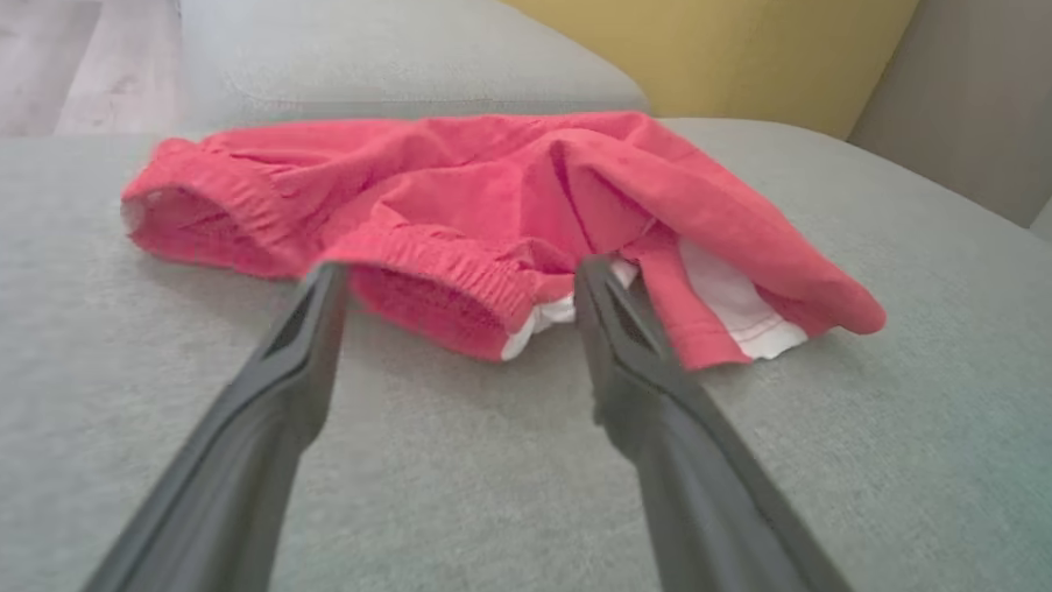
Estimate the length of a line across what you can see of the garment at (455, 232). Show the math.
Actual size ≈ 28.3 cm
Edge pixels: (125, 220), (810, 245)
Apparent size = √((810 - 125)² + (245 - 220)²) = 685 px
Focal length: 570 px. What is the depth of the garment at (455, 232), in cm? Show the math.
Depth = focal length × actual size / apparent size = 570 × 28.3 / 685 = 23.5 cm
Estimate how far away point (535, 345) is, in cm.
22.8
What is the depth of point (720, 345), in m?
0.226
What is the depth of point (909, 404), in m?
0.241
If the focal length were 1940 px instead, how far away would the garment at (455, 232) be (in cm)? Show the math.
Depth = focal length × actual size / apparent size = 1940 × 28.3 / 685 = 80.1 cm
